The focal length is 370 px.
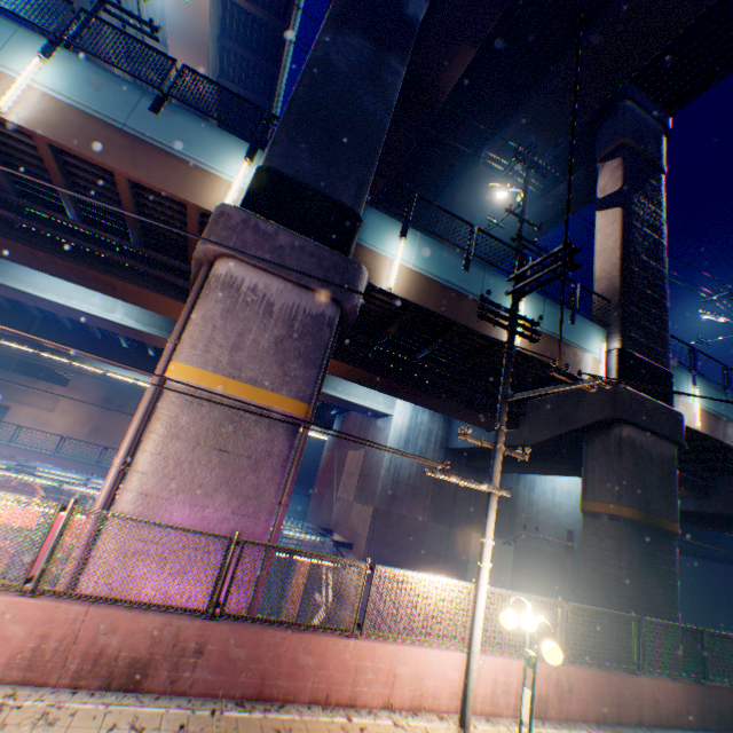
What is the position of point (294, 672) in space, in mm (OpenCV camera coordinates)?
(-1184, 5068, 6062)

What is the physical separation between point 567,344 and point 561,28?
1559cm

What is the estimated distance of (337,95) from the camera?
11297 mm

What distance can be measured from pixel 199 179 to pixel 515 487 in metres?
22.2

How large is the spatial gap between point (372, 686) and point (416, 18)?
20.0 meters

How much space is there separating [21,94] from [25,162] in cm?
214

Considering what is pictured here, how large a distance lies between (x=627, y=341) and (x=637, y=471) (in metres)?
4.86

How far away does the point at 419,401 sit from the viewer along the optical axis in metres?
16.4

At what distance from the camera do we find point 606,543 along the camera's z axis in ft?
39.4

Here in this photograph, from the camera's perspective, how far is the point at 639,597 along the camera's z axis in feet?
37.7

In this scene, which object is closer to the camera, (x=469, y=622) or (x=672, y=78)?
(x=469, y=622)

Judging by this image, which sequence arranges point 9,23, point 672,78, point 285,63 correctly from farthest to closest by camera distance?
1. point 285,63
2. point 672,78
3. point 9,23

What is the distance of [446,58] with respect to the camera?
59.8ft

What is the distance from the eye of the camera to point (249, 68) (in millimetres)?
21516

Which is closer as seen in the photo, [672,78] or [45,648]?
[45,648]

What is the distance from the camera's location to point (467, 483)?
7266 millimetres

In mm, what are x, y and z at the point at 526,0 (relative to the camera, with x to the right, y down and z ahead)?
(7254, -16615, 16641)

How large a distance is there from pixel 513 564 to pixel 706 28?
27.6 metres

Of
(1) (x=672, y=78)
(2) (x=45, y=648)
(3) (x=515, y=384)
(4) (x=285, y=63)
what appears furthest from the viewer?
(4) (x=285, y=63)

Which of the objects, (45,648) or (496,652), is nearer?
(45,648)

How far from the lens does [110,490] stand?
732cm

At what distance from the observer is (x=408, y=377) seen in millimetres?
14859

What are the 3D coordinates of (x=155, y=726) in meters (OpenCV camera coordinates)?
(-2.75, 4.69, 4.77)
